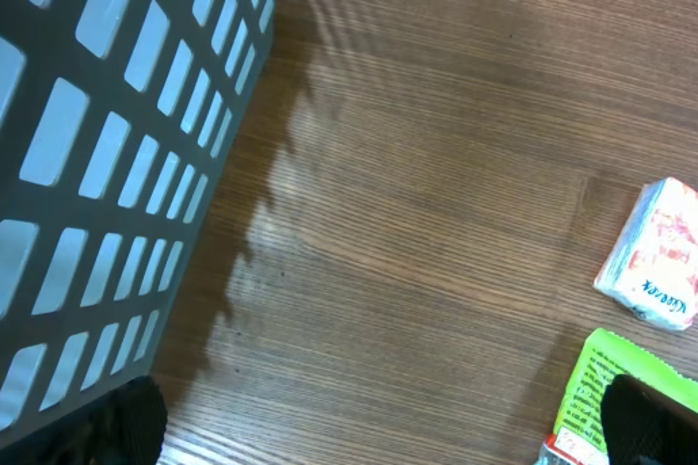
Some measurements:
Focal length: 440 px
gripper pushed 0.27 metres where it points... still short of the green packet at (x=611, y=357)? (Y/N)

N

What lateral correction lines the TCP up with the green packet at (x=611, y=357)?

right by 13.0 centimetres

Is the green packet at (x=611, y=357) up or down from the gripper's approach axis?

down

